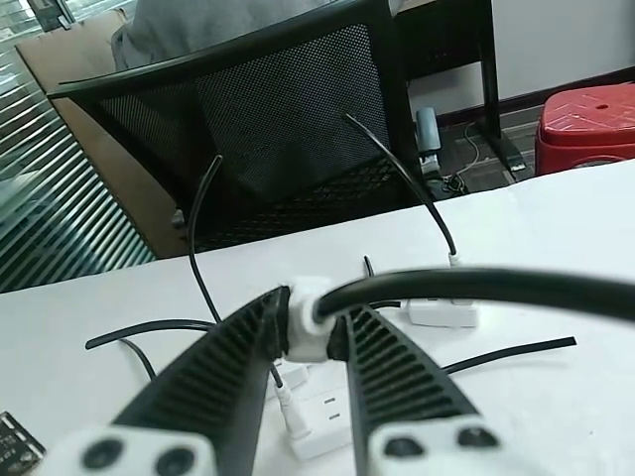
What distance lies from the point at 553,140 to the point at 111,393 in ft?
3.342

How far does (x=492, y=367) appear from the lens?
0.290 m

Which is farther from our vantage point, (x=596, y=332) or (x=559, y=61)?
(x=559, y=61)

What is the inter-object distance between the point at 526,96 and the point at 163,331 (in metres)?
1.756

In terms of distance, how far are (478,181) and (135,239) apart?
43.76 inches

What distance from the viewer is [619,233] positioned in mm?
343

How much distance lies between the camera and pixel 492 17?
1.454 m

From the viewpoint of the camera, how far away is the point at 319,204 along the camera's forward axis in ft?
2.523

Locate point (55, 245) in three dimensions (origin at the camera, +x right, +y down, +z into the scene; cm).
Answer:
(-59.1, 1.6, 97.5)

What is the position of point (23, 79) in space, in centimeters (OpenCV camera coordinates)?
(-66.2, -34.5, 97.3)

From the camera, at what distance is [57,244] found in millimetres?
980

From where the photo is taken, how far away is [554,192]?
1.308ft

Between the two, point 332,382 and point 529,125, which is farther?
point 529,125

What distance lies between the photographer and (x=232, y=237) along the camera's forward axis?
0.804 m

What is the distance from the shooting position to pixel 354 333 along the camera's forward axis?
0.117m

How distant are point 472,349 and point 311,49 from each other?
15.73 inches

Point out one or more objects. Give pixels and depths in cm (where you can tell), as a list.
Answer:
- black mesh chair (299,128)
- white plug (307,334): 12.5 cm
- outlet socket (323,416): 27.5 cm

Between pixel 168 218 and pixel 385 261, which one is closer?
pixel 385 261
